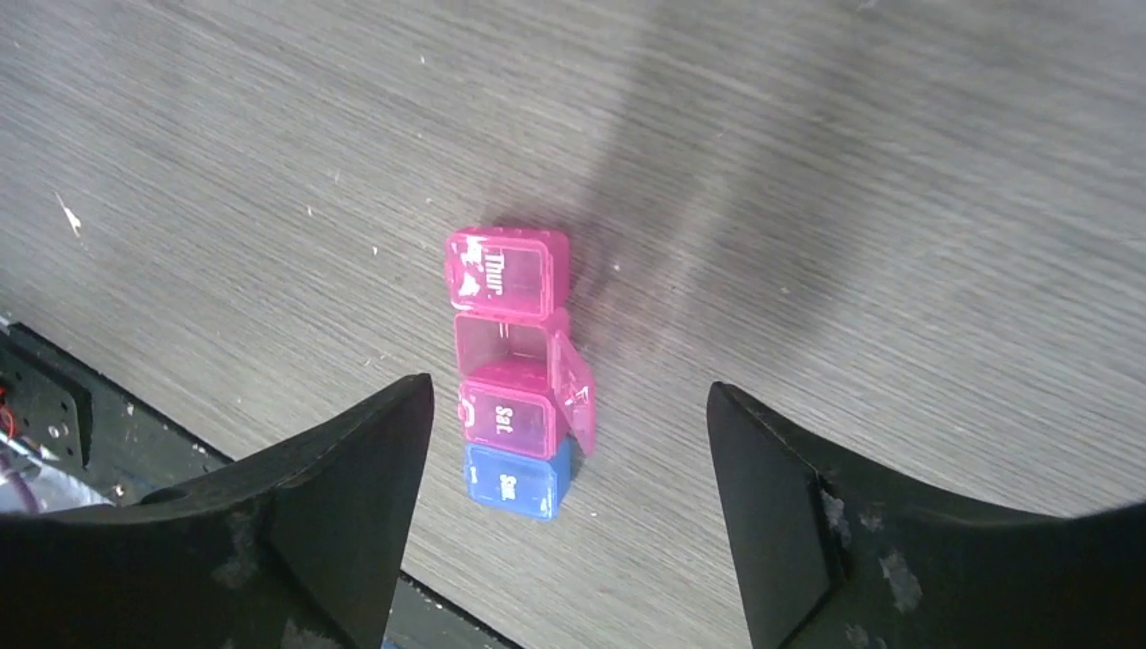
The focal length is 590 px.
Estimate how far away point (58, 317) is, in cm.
34.8
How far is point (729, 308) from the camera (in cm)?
19.6
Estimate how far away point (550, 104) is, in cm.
19.3
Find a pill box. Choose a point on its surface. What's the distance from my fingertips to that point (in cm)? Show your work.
Where the fingertips would meet: at (564, 392), depth ≈ 14.9 cm
Pill box: at (507, 262), depth ≈ 19.6 cm
Forward = object depth - fingertip depth = 19.6 - 14.9 = 4.7 cm
Right of the fingertips ≈ -2.0 cm
Down from the fingertips ≈ -3.8 cm
Distance = √(forward² + right² + down²) = √(4.7² + (-2.0)² + (-3.8)²) = 6.4 cm
